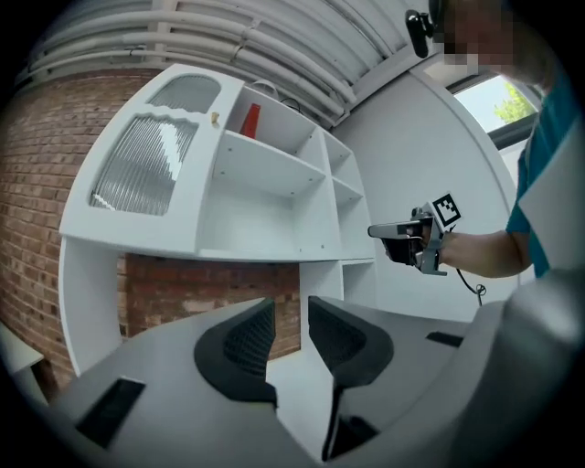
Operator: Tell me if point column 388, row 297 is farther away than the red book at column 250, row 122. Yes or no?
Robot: yes
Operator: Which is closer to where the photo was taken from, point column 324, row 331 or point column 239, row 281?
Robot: point column 324, row 331
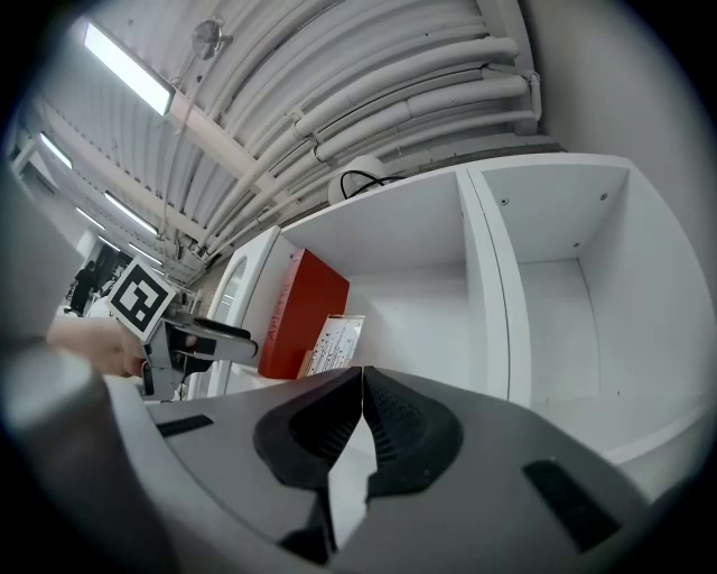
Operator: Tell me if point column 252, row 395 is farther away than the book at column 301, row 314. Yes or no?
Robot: no
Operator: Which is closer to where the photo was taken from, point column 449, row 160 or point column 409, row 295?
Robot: point column 409, row 295
